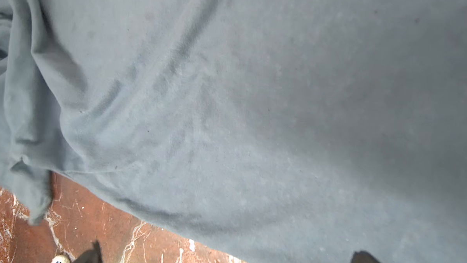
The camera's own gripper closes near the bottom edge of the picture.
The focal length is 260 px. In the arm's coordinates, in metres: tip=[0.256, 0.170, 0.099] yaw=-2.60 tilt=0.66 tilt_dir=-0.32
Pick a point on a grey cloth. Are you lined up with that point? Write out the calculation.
Grey cloth: pixel (290, 59)
Going straight down, the gripper lands at: (280, 195)
Gap right in the picture ≈ 0.008 m
Gap up in the picture ≈ 0.083 m
Picture right, in the arm's axes = (cos(yaw), sin(yaw)) = (cos(-2.60), sin(-2.60)) = (-0.857, -0.516)
Picture up, in the arm's axes = (-sin(yaw), cos(yaw)) = (0.516, -0.857)
Move = gap right × picture right + gap up × picture up = 0.008 × (-0.857, -0.516) + 0.083 × (0.516, -0.857) = (0.036, -0.075) m
New position = tip + move = (0.256, 0.170) + (0.036, -0.075) = (0.292, 0.095) m
Length of the move = √(0.036² + (-0.075)²) = 0.083 m
Lined up (within 0.02 m)? 0.083 ≥ 0.02, so no
